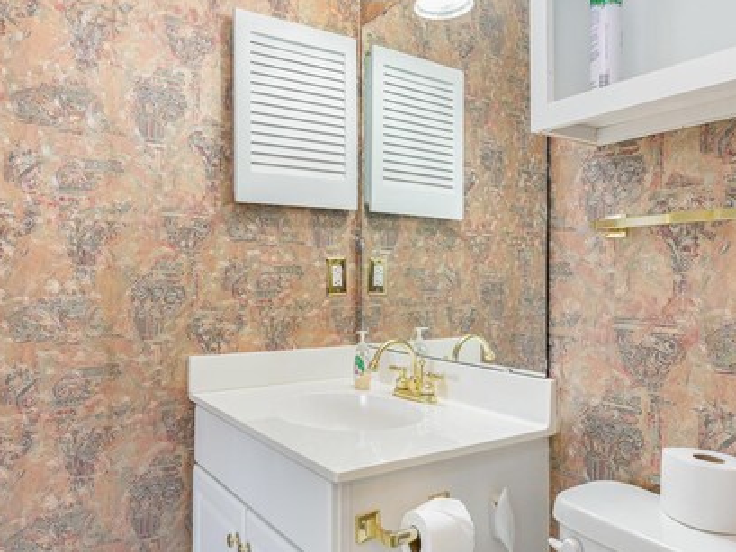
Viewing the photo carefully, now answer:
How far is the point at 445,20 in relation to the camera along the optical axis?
1594 millimetres

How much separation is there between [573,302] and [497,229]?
0.90 feet

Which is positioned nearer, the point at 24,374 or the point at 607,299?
the point at 607,299

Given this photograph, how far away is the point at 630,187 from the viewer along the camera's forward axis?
1141 mm

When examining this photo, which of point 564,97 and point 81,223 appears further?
point 81,223

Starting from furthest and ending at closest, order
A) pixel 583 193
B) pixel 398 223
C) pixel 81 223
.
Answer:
pixel 398 223 > pixel 81 223 > pixel 583 193

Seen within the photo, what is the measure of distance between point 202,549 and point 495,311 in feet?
3.26

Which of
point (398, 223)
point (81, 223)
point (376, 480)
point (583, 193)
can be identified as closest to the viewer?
point (376, 480)

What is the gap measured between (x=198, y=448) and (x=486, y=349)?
0.83 metres

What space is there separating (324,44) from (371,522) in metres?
1.40

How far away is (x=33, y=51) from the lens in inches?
57.5

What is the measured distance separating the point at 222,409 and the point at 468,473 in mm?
635

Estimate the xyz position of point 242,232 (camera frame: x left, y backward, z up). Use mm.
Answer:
(365, -1715, 123)

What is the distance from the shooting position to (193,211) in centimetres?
165

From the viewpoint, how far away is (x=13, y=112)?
4.70 feet

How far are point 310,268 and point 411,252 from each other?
322 millimetres

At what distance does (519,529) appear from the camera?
3.91ft

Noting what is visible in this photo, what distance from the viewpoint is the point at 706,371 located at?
1.01m

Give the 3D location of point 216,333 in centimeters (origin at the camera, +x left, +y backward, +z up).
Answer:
(43, -167, -17)

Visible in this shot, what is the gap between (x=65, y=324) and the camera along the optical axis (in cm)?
147

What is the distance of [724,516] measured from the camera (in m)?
0.88

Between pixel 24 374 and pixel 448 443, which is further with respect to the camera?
pixel 24 374

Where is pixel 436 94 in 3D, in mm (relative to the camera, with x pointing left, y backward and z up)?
(-189, -1628, 498)
